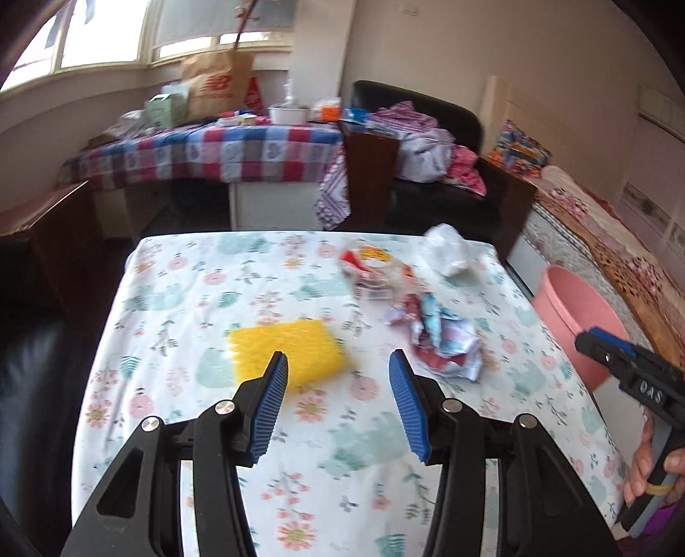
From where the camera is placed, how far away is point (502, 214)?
1.009 metres

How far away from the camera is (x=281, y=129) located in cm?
76.0

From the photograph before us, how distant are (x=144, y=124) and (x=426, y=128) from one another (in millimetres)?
1408

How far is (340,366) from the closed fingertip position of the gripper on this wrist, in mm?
66

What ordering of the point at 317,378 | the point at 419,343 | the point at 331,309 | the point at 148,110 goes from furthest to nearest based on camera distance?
the point at 148,110 → the point at 331,309 → the point at 419,343 → the point at 317,378

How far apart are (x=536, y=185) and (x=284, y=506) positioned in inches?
66.12

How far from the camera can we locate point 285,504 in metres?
0.121

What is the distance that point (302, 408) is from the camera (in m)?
0.175

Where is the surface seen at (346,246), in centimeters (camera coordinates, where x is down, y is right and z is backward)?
(-5.6, 0.7, -32.4)

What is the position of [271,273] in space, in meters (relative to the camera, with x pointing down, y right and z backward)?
(-0.019, -0.074, -0.277)

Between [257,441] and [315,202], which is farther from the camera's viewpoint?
[315,202]

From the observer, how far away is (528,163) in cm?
117.5

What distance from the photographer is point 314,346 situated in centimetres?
19.6

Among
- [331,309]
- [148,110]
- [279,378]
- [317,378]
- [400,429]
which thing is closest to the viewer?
[279,378]

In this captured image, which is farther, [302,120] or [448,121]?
[448,121]

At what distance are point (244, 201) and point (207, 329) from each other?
34.76 inches

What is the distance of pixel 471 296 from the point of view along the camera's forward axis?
0.998 ft

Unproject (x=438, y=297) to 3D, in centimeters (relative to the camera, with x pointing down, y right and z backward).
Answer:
(0.7, 11.4, -29.3)

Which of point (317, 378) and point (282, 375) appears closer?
point (282, 375)

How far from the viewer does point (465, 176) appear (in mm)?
1076

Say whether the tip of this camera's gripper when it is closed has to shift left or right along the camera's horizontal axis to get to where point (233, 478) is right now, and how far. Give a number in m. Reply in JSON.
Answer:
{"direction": "left", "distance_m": 0.026}

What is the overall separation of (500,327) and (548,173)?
156.1 centimetres

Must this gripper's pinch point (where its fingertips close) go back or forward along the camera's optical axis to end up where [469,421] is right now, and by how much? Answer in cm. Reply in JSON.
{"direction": "back", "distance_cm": 6.4}

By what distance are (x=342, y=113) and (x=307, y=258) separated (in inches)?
43.61

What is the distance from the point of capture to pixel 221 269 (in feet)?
0.882

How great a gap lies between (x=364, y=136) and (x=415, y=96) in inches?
29.16

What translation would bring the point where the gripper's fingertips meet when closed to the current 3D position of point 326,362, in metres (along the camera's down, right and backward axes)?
(0.017, -0.010, -0.057)
